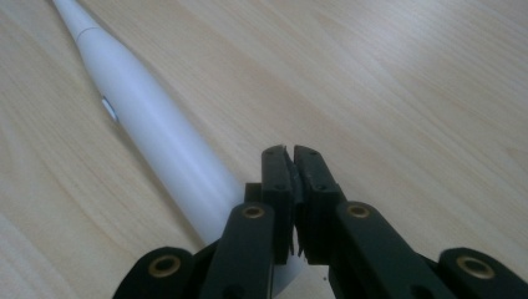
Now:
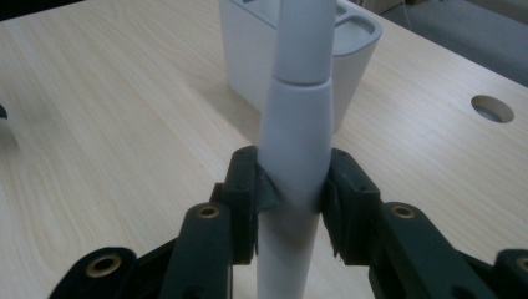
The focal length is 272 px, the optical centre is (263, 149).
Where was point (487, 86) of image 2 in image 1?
out of view
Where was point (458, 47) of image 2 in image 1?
out of view
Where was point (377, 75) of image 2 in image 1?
out of view
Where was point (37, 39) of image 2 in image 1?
out of view
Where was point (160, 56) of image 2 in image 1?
out of view
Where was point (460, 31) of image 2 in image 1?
out of view
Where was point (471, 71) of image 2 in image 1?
out of view
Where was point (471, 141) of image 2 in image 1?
out of view
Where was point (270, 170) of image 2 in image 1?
moved
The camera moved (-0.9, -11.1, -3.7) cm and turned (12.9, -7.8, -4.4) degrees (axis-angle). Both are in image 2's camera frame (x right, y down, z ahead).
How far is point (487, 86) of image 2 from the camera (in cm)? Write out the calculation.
In image 1: out of view, so can't triangulate
Estimated depth ≈ 36.2 cm
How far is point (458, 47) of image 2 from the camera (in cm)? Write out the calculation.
In image 1: out of view, so can't triangulate
Estimated depth ≈ 162.5 cm
